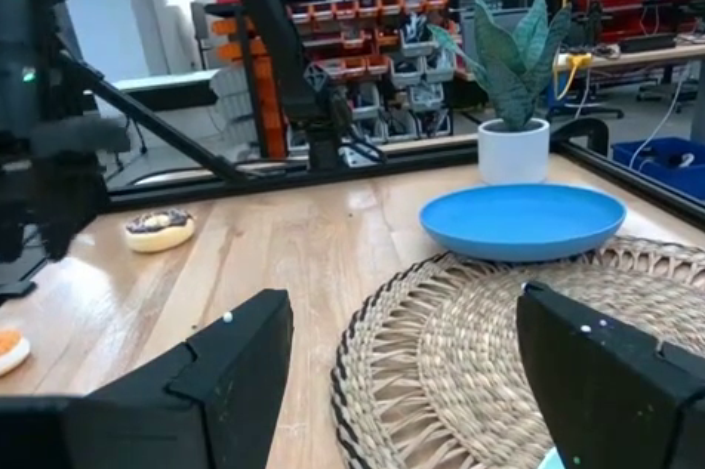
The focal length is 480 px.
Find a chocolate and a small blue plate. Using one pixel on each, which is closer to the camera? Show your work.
Chocolate: pixel (150, 222), depth ≈ 59.1 cm
Small blue plate: pixel (511, 222), depth ≈ 51.4 cm
Compare the depths: 51.4 < 59.1
Closer: small blue plate
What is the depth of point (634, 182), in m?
0.588
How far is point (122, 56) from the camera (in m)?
4.688
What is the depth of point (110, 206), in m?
0.739
